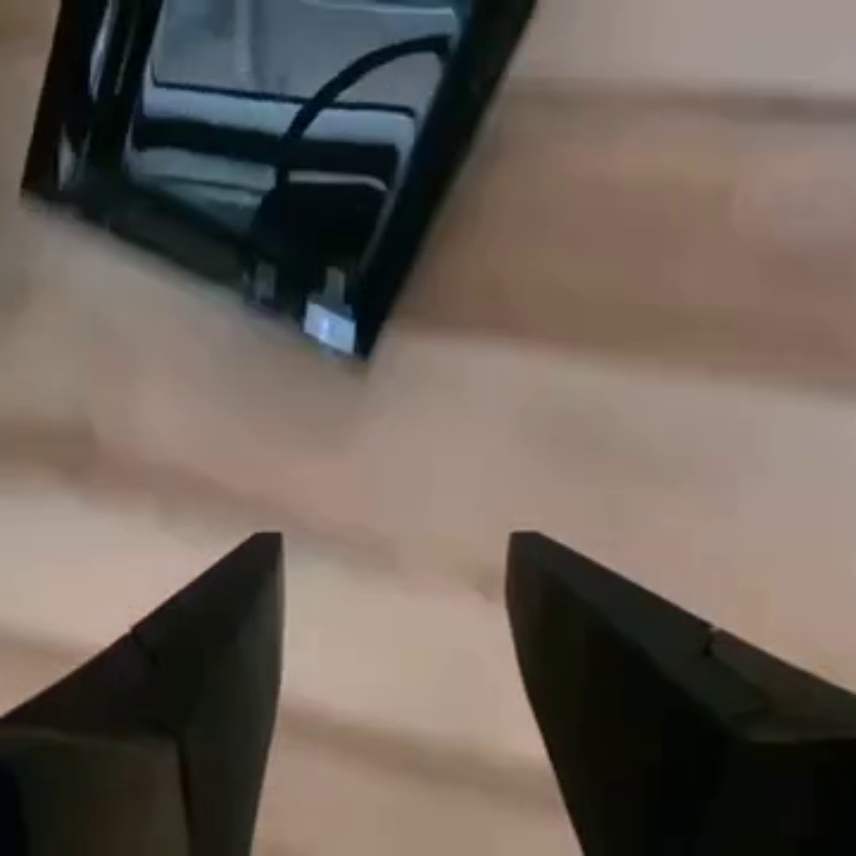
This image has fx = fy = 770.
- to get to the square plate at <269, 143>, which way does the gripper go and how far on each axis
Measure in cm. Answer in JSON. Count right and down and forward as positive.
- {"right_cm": -2.0, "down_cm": -5.5, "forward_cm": 2.5}
